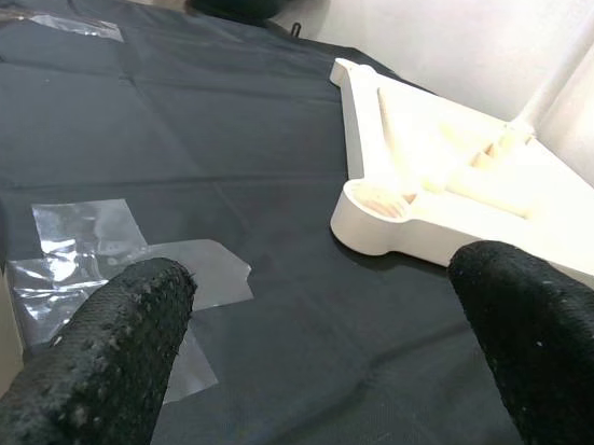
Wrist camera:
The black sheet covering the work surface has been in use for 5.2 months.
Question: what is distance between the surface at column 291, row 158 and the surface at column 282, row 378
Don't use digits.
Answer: Two hundred fifty-five millimetres.

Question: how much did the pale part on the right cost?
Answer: Can't tell its cost from the photo.

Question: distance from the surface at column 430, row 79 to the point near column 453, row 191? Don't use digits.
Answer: Five hundred thirty-seven millimetres.

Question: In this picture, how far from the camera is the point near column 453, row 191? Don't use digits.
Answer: Five hundred eleven millimetres.

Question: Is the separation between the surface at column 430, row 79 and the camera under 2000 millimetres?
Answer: Yes.

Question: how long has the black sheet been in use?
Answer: It's been in use for 5.2 months.

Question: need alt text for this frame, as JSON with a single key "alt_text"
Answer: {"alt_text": "Wrist camera view of a cream-white part with a rounded corner on a black-covered surface, with two textured black gripper fingers in the foreground"}

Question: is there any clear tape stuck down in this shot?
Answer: Yes, on the left side.

